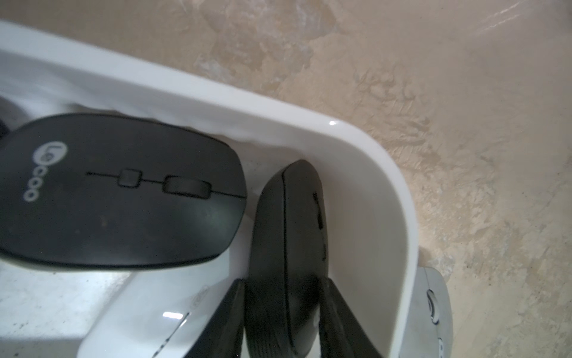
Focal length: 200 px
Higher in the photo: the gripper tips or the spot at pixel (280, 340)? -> the gripper tips
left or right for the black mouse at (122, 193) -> left
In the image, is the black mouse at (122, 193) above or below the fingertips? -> above
